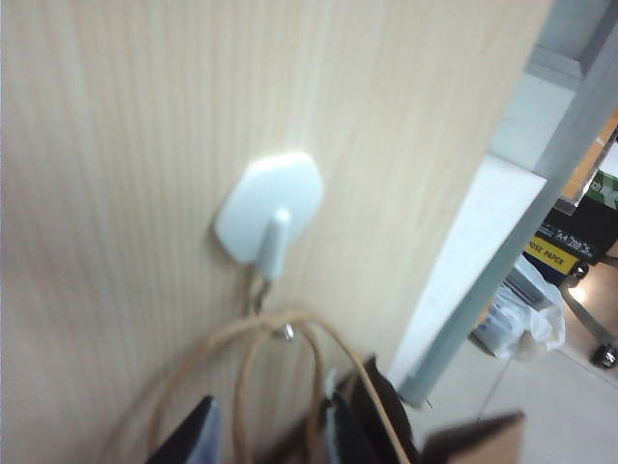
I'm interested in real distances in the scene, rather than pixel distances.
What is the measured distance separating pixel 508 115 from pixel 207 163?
0.66 metres

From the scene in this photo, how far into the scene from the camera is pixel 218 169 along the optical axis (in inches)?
3.29

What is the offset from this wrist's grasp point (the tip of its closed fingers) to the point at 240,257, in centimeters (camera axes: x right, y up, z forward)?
(-0.8, 3.2, 0.4)

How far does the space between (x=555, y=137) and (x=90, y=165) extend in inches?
26.69

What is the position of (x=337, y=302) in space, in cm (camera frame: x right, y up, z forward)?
(0.7, -2.5, 15.9)

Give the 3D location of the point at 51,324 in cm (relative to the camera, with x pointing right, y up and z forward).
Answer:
(-4.7, -1.6, 7.8)

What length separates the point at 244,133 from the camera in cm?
8.3

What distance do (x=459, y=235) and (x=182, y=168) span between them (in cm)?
49.7

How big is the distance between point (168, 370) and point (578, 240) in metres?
1.40

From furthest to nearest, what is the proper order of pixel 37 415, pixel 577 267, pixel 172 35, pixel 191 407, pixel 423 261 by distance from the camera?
pixel 577 267, pixel 423 261, pixel 191 407, pixel 37 415, pixel 172 35

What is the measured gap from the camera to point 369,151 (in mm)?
116

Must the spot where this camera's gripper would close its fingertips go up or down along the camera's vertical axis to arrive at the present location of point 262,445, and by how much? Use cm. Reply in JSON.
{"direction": "down", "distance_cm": 5.4}

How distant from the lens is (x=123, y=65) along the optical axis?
0.201ft

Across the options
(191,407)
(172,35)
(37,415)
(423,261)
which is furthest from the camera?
(423,261)

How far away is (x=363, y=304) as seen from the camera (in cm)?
17.8

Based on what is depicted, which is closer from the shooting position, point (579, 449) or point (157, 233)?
point (157, 233)

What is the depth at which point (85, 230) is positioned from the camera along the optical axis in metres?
0.07

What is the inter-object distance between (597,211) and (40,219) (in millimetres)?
1394

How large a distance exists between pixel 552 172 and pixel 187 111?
0.69 metres

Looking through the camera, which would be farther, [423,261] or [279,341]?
[423,261]

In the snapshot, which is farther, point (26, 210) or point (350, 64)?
point (350, 64)

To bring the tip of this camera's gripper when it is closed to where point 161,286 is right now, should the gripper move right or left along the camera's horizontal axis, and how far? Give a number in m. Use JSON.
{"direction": "left", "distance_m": 0.023}

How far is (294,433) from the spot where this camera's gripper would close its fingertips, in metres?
0.13

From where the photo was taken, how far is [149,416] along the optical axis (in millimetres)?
116

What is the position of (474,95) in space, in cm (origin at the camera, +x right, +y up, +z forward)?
(5.0, 4.4, 13.9)

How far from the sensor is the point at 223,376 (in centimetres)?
13.2

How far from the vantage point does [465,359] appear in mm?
1248
